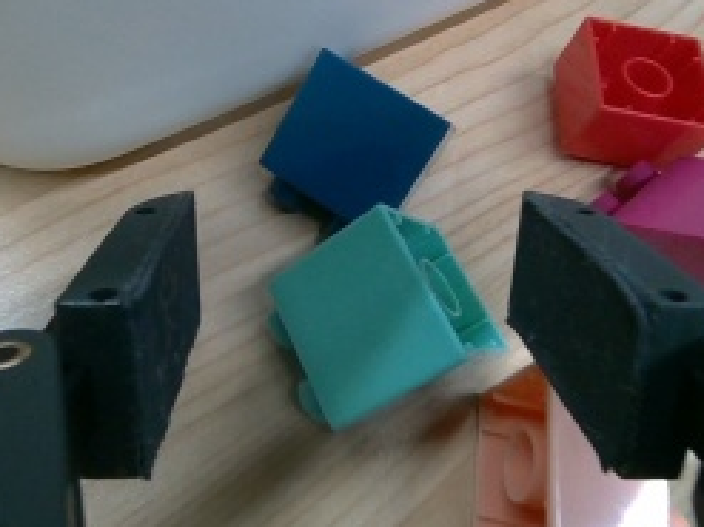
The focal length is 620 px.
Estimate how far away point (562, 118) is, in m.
0.164
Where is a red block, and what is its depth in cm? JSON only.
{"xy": [637, 89], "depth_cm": 15.1}
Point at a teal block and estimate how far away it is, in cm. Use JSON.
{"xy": [377, 314], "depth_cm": 11.0}
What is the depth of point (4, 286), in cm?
12.8
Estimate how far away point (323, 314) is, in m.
0.116
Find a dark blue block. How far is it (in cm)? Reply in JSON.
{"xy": [354, 132], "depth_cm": 13.1}
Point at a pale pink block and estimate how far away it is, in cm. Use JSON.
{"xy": [548, 474], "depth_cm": 9.5}
